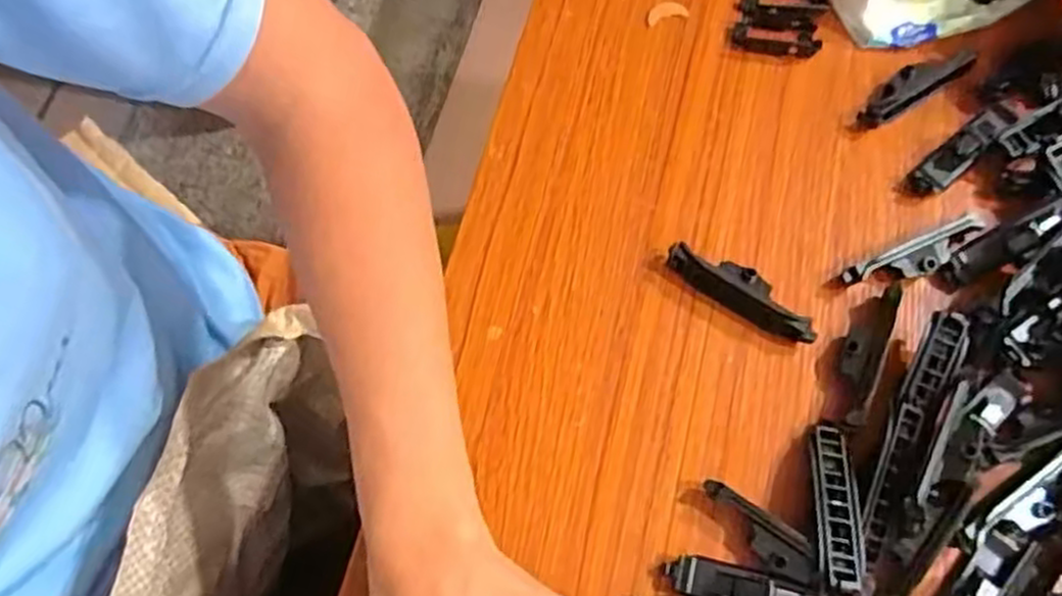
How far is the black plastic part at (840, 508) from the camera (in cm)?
34.1
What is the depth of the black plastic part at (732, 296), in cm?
38.6
